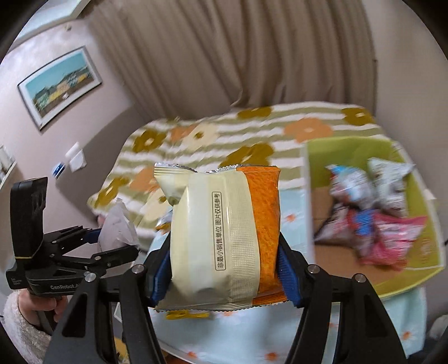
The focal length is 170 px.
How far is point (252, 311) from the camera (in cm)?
26.4
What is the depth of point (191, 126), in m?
1.365
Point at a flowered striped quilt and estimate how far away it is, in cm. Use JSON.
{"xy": [262, 135], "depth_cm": 94.8}
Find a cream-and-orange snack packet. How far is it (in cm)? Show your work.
Pixel: (226, 221)
Edges: (170, 237), (278, 234)
Size in the image = √((278 - 170)² + (237 - 234)²) = 108 px
True size ≈ 6.2 cm
Depth = focal length × true size / size in the image = 170 × 6.2 / 108 = 9.8 cm
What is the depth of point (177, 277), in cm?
8.2
